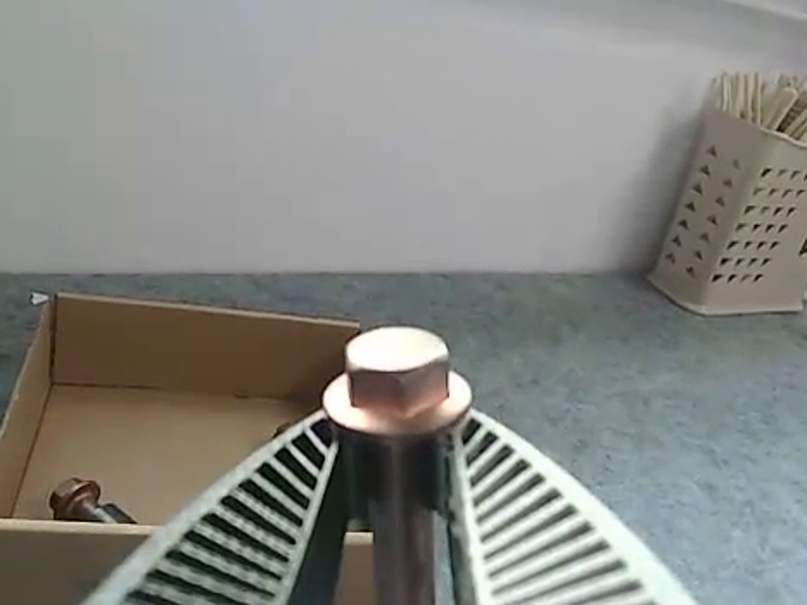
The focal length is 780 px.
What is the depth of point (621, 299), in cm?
64.7
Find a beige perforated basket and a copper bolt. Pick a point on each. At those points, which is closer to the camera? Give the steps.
Beige perforated basket: at (769, 192), depth ≈ 61.1 cm
Copper bolt: at (396, 529), depth ≈ 12.5 cm
Compare the depths: 12.5 < 61.1
Closer to the camera: copper bolt
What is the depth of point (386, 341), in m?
0.125
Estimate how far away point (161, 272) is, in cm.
50.7
